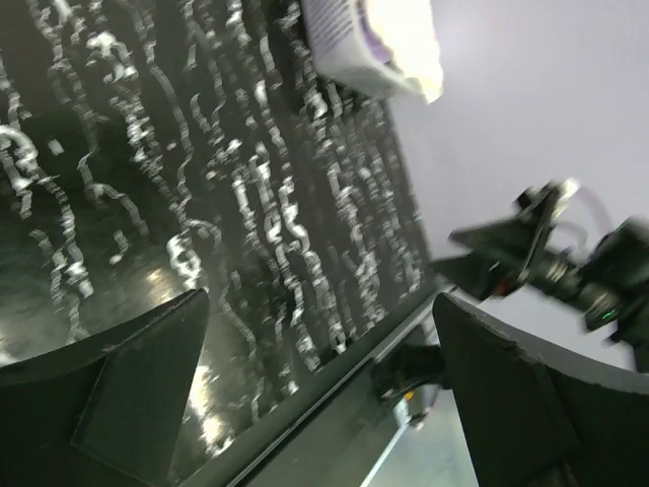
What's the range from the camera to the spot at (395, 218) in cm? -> 73.8 cm
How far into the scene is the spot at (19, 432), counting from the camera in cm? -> 5.9 cm
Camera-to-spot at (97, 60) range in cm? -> 33.8 cm
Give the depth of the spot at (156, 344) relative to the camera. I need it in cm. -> 10.4 cm
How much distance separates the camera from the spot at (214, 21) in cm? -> 45.9 cm
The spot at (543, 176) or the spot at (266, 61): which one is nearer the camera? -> The spot at (266, 61)
